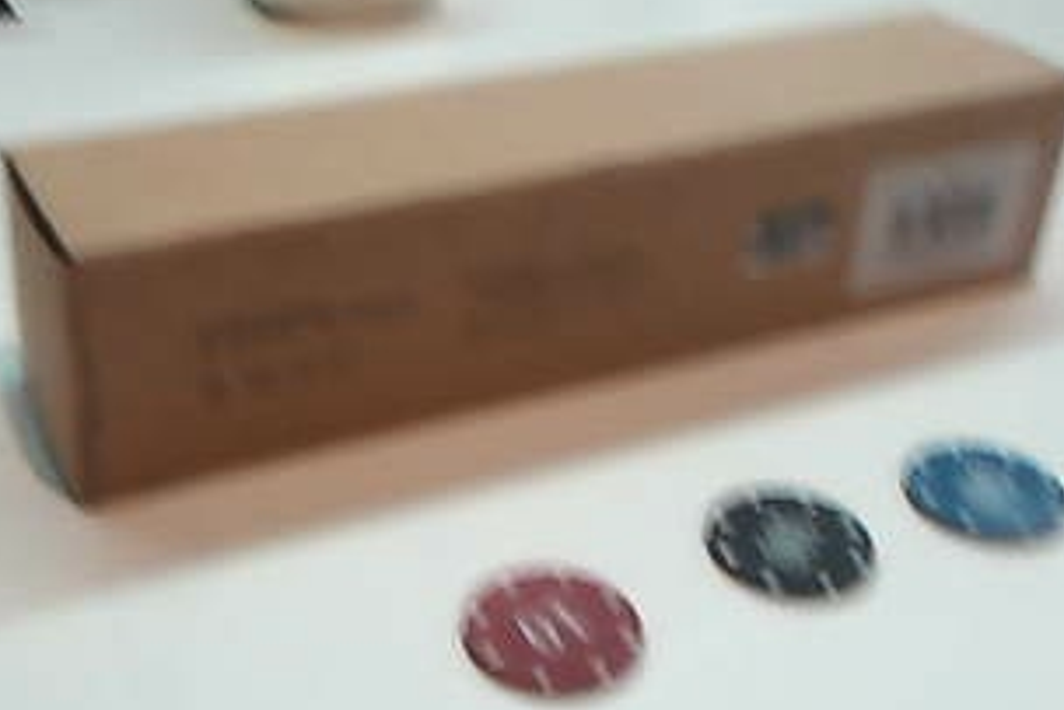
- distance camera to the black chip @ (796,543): 36.5cm.
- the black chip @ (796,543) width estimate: 3.9cm.
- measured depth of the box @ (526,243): 38.6cm.
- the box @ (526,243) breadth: 8.5cm.
